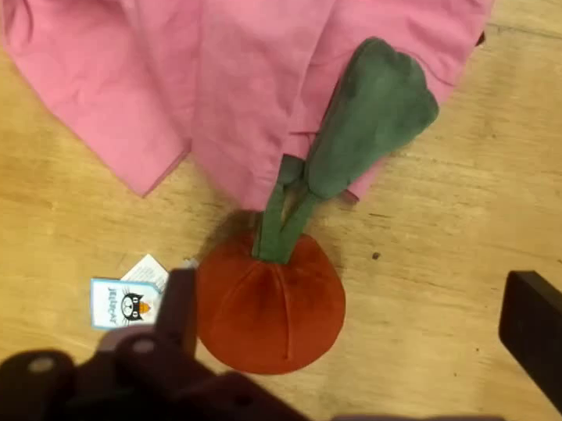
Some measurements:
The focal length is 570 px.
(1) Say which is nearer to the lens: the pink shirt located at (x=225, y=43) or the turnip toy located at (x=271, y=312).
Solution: pink shirt
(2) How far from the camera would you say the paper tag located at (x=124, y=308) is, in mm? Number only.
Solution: 350
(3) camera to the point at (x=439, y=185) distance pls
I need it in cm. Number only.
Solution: 33.5
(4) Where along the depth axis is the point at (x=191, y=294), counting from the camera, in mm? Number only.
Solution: 139
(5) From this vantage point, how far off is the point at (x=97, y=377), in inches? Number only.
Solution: 4.4
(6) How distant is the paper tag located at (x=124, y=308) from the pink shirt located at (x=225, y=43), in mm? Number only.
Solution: 194
